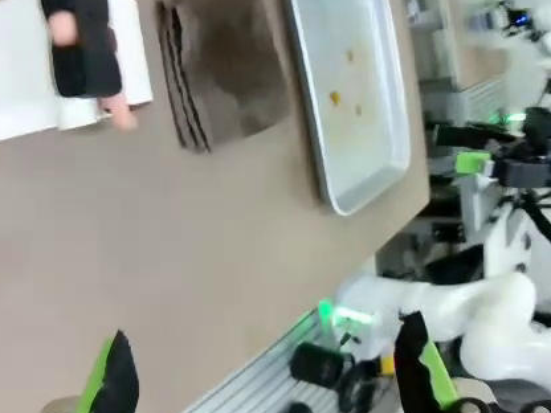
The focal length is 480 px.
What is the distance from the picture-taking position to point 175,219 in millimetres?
480

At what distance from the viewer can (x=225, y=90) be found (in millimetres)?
511

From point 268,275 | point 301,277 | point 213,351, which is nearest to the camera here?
point 213,351

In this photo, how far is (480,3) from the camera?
6.004ft

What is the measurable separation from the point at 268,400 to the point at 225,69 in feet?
2.001

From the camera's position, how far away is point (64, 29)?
0.228 meters

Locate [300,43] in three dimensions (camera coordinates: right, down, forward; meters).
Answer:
(0.034, -0.212, 0.597)

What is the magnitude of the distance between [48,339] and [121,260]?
10.2 centimetres

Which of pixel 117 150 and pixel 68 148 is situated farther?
pixel 117 150

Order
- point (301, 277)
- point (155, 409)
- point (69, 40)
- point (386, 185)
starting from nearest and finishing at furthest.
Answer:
point (69, 40)
point (155, 409)
point (301, 277)
point (386, 185)

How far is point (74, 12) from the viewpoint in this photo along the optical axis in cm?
23.1

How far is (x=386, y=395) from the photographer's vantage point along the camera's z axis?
3.638 ft

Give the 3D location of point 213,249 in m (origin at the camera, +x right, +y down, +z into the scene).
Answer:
(-0.068, 0.048, 0.525)

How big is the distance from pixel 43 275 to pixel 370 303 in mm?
714

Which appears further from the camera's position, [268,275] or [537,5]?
[537,5]

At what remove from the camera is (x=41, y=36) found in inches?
11.43

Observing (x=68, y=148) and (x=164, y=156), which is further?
(x=164, y=156)

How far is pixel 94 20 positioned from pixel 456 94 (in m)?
1.796

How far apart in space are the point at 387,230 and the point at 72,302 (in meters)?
0.619

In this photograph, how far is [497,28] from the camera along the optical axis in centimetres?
182.7

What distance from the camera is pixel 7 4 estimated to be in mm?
283

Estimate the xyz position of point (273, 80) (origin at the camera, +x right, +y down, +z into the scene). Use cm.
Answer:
(-0.1, -15.4, 56.9)

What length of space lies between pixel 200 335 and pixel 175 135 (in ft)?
0.723
